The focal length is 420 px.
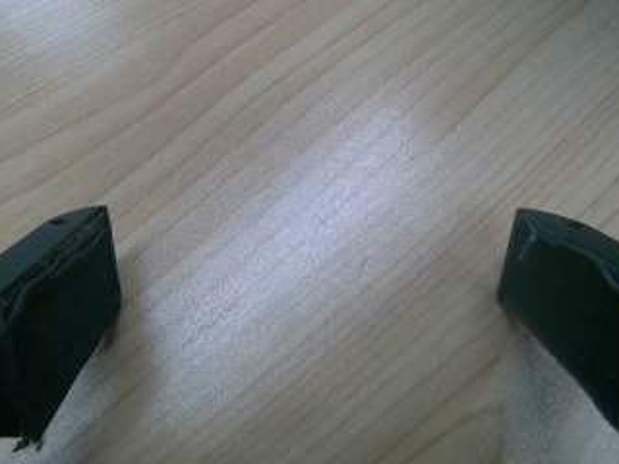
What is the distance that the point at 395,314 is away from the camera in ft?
0.325

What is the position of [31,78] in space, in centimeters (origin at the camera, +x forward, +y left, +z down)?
(11.8, 8.2, -4.5)

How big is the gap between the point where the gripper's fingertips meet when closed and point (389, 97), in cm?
4.8

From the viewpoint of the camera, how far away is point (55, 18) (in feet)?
0.420

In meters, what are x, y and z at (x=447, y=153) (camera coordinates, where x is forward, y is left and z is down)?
(0.118, -0.038, -0.022)

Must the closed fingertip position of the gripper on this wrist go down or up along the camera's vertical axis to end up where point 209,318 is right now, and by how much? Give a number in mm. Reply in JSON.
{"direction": "down", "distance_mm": 18}

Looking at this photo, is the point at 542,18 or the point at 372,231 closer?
the point at 372,231

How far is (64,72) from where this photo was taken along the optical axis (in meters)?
0.120

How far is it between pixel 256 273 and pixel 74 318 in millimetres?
42

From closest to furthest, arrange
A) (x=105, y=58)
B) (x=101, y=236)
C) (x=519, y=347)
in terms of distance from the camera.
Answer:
1. (x=101, y=236)
2. (x=519, y=347)
3. (x=105, y=58)

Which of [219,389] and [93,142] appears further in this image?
[93,142]

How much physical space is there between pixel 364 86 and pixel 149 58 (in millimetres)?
65

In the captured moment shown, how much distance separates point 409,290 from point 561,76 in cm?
8.8

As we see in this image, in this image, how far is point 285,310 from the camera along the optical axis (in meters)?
0.097

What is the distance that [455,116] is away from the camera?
0.405 ft

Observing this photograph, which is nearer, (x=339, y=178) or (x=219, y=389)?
(x=219, y=389)

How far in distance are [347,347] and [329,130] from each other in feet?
0.194

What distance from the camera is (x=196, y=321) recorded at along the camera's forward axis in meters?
0.094

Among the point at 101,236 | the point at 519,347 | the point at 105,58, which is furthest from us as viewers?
the point at 105,58

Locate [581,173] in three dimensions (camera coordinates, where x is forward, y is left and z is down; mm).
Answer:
(119, -74, -16)

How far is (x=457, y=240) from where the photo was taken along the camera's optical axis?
0.354ft

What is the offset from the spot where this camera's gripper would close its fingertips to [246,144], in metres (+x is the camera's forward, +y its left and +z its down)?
(0.003, 0.020, -0.026)

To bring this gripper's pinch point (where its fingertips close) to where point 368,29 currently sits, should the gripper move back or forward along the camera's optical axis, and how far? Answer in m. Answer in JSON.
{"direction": "forward", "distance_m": 0.023}

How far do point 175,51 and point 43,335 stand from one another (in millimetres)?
97

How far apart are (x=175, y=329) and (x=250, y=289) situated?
0.064ft

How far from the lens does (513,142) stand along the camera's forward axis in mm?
121

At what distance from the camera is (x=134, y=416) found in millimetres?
86
